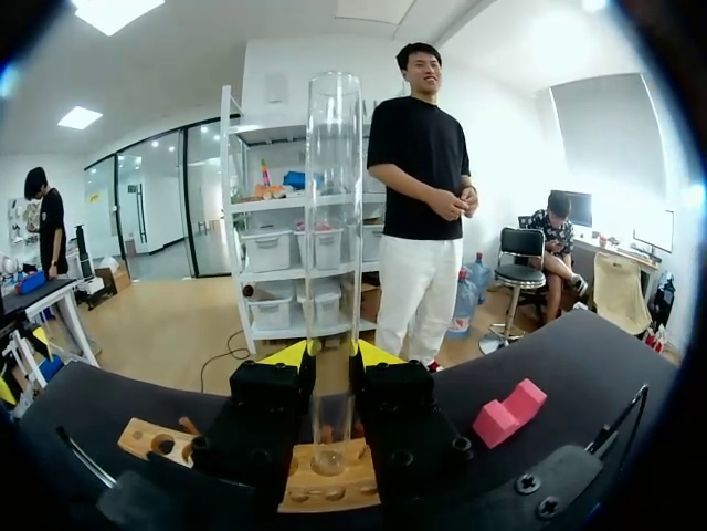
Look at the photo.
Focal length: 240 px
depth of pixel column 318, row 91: 0.08 m
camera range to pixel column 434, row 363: 1.18 m
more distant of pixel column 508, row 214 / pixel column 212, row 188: Pixel column 212, row 188
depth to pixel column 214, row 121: 2.47 m
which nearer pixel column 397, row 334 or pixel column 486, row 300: Pixel column 397, row 334
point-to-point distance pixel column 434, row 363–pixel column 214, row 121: 3.60 m
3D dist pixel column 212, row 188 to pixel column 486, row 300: 3.56 m
